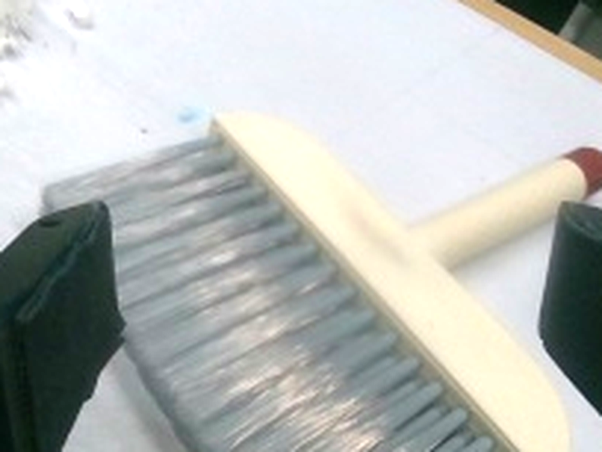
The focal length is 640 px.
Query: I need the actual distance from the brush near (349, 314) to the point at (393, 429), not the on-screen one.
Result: 1.5 in
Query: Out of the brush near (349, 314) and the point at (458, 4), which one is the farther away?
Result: the point at (458, 4)
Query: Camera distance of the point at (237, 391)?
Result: 6.8 in
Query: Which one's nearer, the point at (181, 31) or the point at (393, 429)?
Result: the point at (393, 429)
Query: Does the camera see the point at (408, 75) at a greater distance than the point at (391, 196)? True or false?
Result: true
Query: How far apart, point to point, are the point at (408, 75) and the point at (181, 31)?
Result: 4.9 in
